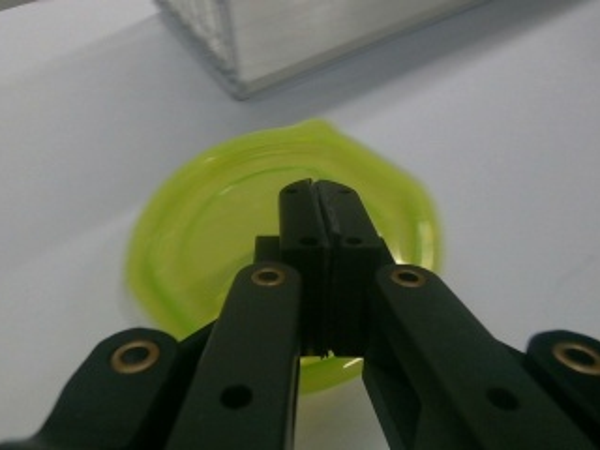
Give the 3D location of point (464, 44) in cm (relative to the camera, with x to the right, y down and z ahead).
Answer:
(12.6, -13.9, 31.6)

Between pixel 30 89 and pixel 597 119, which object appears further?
pixel 30 89

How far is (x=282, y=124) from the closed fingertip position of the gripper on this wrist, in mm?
168

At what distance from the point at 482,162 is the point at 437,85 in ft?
0.247

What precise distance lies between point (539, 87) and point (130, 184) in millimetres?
280

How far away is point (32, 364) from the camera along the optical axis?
0.176 metres

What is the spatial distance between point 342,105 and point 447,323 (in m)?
0.229

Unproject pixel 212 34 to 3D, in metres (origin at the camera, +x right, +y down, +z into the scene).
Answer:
(-0.062, -0.135, 0.285)

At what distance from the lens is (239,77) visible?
270 millimetres

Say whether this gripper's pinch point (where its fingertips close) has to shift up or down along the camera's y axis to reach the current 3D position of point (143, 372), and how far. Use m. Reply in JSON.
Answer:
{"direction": "down", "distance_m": 0.019}

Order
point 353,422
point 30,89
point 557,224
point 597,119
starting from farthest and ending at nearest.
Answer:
point 30,89
point 597,119
point 557,224
point 353,422

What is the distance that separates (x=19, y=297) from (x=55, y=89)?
0.173 meters

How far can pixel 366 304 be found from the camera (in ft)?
0.282

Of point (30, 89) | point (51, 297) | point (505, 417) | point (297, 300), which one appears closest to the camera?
point (505, 417)

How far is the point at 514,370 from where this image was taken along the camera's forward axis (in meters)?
0.057

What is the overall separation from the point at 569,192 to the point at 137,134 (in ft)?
0.861

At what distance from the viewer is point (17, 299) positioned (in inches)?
7.67

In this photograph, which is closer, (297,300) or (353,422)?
(297,300)

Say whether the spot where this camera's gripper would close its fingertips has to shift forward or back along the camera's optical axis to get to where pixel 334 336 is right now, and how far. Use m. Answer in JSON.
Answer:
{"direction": "back", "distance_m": 0.023}

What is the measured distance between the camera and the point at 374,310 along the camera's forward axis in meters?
0.081

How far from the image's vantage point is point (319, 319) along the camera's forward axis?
0.088 meters

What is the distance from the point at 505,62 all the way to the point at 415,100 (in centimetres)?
8.4

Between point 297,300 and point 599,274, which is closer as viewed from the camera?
point 297,300

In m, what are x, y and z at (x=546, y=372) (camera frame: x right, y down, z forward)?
(0.036, 0.022, 0.060)

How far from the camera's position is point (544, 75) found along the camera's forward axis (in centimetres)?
29.3

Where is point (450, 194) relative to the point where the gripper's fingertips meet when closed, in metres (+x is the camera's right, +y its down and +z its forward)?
(0.078, -0.019, 0.118)

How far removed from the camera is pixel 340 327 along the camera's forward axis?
89 mm
